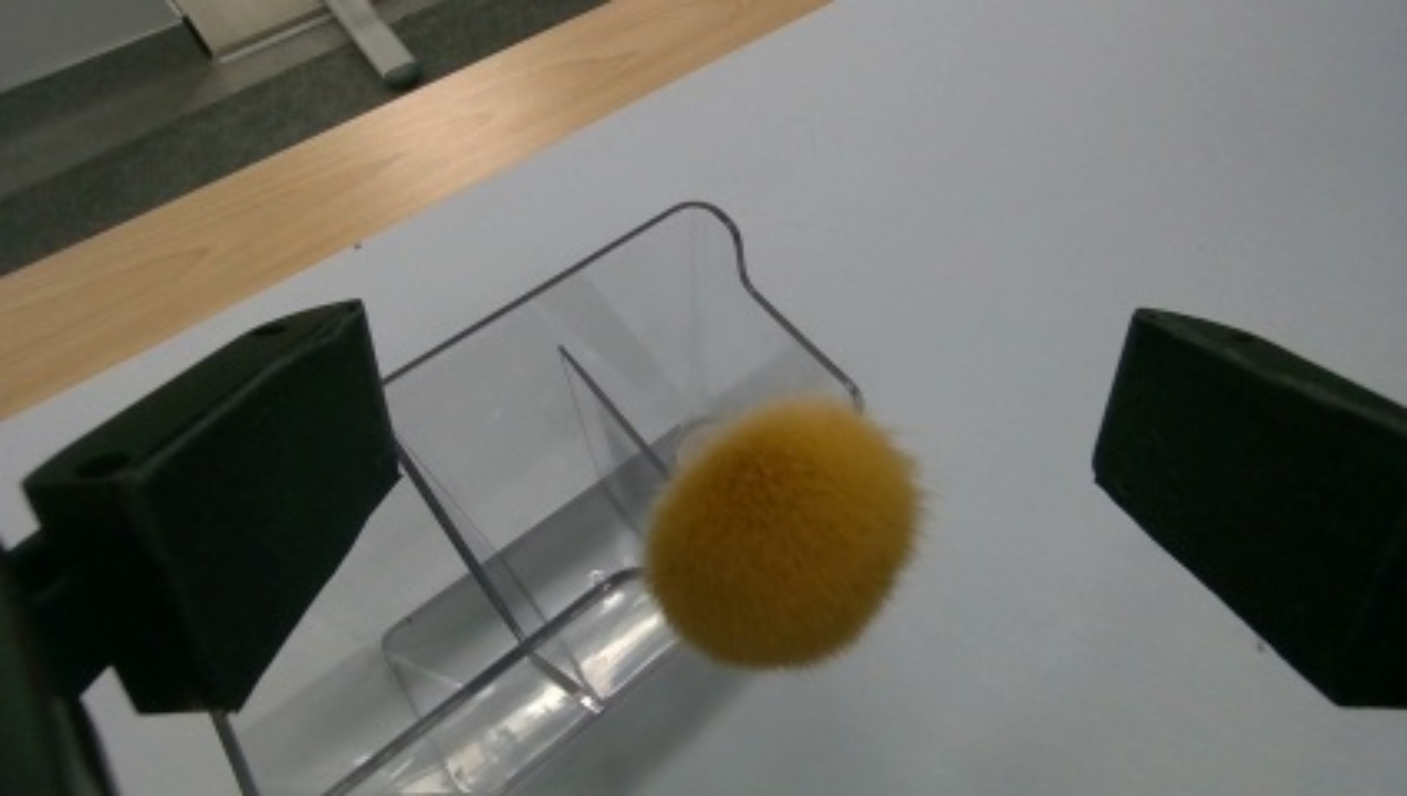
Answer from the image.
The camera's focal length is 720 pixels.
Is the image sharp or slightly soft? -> Slightly soft
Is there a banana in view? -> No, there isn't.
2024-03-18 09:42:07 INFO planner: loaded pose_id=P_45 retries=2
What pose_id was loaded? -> P_45
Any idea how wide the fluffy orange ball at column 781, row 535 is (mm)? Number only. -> 27
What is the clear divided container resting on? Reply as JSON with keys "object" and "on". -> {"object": "clear divided container", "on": "white tabletop"}
